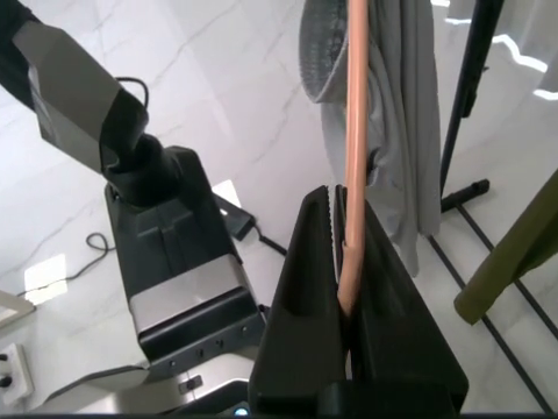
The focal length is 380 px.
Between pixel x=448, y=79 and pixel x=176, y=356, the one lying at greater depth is pixel x=448, y=79.
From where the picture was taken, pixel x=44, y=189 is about 1.67 m away.
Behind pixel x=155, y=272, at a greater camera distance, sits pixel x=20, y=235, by 1.07 m.
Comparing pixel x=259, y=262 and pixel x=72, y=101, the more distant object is pixel x=259, y=262.
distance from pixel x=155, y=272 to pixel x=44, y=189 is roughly 1.45 m
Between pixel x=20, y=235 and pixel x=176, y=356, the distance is 1.44 m.
